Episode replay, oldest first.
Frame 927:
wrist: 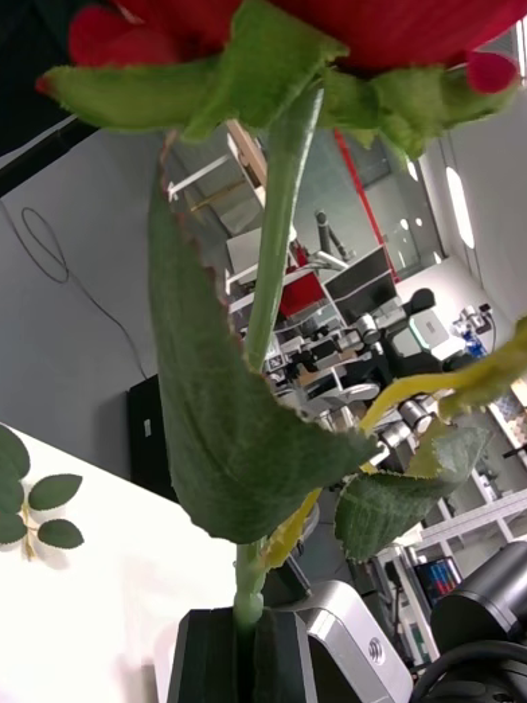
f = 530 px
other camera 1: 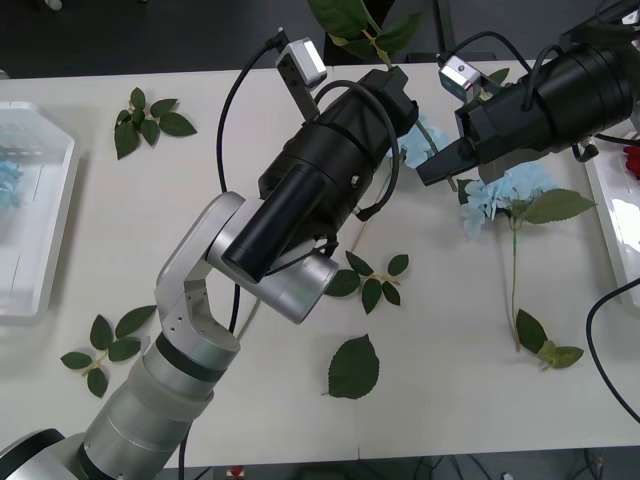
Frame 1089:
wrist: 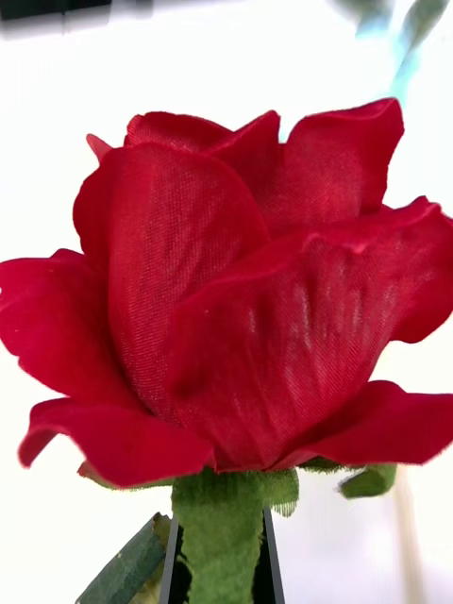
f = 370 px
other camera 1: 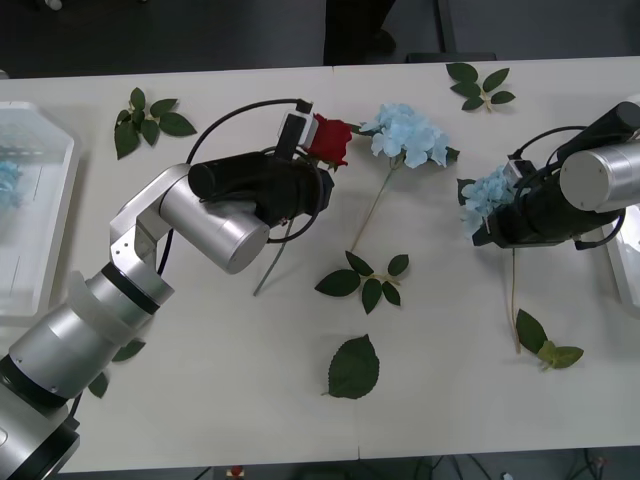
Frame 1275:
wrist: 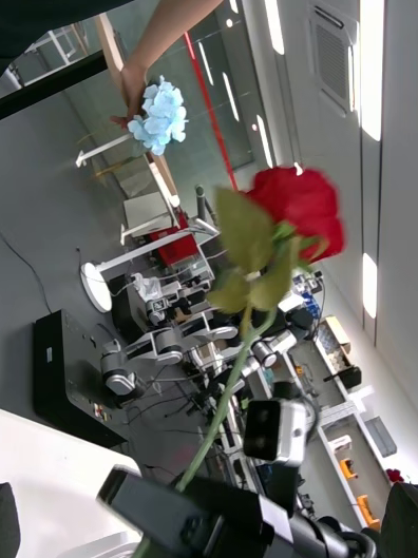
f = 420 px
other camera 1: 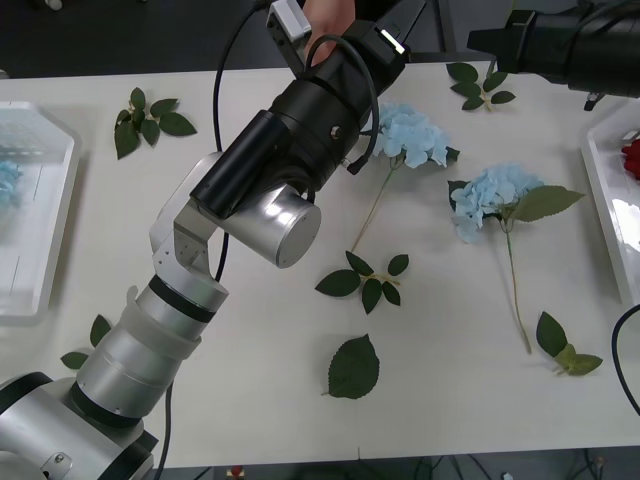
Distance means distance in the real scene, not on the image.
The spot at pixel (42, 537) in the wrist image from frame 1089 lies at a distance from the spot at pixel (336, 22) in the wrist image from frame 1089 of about 0.46 metres.
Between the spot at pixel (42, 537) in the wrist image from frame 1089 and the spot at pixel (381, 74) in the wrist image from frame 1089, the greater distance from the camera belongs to the spot at pixel (381, 74) in the wrist image from frame 1089.
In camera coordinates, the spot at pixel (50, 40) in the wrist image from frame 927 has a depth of 0.82 metres.
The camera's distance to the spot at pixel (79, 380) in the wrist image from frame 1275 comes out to 2.17 metres.
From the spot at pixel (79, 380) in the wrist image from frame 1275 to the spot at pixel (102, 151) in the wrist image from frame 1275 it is 4.34 metres.
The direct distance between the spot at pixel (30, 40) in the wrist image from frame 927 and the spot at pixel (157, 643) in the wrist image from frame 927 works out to 0.88 metres.
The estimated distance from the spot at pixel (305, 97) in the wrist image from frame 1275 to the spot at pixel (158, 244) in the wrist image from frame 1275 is 2.93 metres.
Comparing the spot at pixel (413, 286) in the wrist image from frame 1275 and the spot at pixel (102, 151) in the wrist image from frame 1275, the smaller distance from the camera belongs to the spot at pixel (413, 286) in the wrist image from frame 1275.
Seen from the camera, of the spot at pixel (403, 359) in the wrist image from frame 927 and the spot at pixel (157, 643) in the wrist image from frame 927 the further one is the spot at pixel (403, 359) in the wrist image from frame 927.
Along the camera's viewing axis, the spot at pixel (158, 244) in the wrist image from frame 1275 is 3.66 metres out.
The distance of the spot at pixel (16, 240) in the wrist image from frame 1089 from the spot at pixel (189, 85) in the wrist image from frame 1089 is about 0.18 metres.
